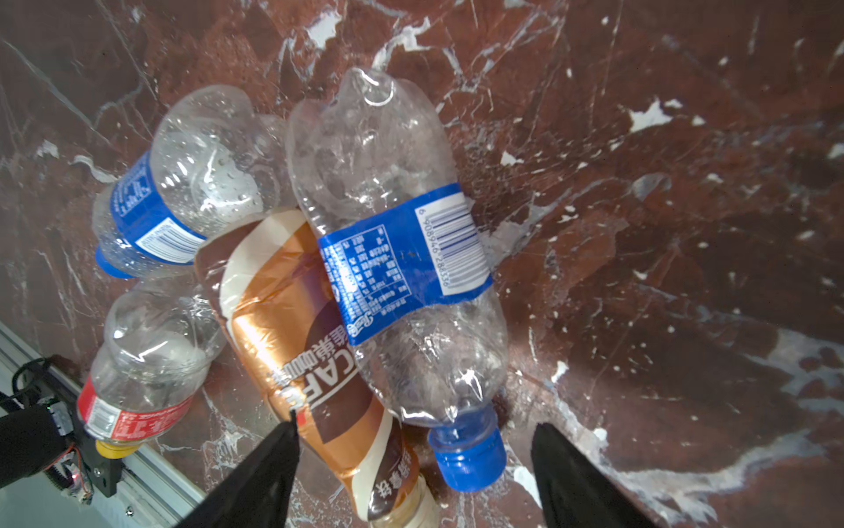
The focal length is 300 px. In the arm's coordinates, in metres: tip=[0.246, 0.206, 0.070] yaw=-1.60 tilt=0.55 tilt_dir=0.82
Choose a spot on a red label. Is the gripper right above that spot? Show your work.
Red label: pixel (112, 424)
Going straight down, the gripper lands at: (439, 389)
Error right in the image ≈ -0.204 m
Error up in the image ≈ -0.051 m
Image right, in the arm's axes = (cos(yaw), sin(yaw)) = (cos(-1.60), sin(-1.60)) = (-0.029, -1.000)
Image up, in the arm's axes = (-sin(yaw), cos(yaw)) = (1.000, -0.029)
Move = error right × image right + error up × image up = -0.204 × (-0.029, -1.000) + (-0.051) × (1.000, -0.029) = (-0.045, 0.205) m
Goal = tip + move = (0.246, 0.206) + (-0.045, 0.205) = (0.201, 0.411) m
Distance to move = √((-0.045)² + 0.205²) = 0.210 m
Lined up (within 0.02 m)? 0.210 ≥ 0.02, so no
